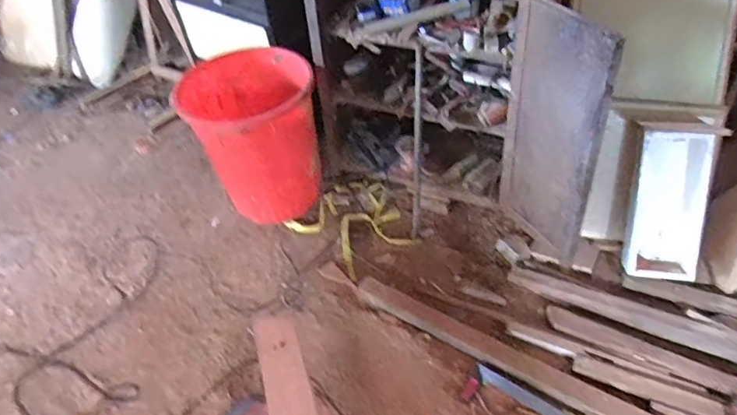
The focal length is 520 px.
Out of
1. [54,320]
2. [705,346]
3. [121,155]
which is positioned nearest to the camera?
[705,346]

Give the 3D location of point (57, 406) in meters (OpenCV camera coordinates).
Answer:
(-0.908, 0.582, 1.644)

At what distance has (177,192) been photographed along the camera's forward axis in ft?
7.549

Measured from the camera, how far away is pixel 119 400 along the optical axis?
5.404 feet

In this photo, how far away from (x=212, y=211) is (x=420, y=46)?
1.112m

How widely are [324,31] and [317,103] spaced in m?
0.298

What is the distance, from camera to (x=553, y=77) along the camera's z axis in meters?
1.437

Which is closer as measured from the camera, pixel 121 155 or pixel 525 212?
pixel 525 212

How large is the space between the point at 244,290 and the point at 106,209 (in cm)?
79.8

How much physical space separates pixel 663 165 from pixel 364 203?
1.103 meters

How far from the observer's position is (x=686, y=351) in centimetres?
155.8

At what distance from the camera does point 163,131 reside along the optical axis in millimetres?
2655

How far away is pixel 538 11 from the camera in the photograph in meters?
1.350

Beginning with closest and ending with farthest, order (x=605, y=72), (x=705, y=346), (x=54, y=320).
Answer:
1. (x=605, y=72)
2. (x=705, y=346)
3. (x=54, y=320)

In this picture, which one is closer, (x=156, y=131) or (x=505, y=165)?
(x=505, y=165)

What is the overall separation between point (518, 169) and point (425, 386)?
0.757m

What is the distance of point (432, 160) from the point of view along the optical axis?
6.481 ft

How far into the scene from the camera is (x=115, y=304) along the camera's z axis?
1903mm

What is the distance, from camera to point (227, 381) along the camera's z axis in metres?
1.657

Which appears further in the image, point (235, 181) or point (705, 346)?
point (235, 181)

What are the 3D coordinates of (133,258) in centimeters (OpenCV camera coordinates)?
(-87.5, 19.0, 205.1)

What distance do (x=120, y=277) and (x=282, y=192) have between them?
650 mm

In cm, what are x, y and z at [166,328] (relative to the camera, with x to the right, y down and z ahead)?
(-66.7, 40.1, 182.3)
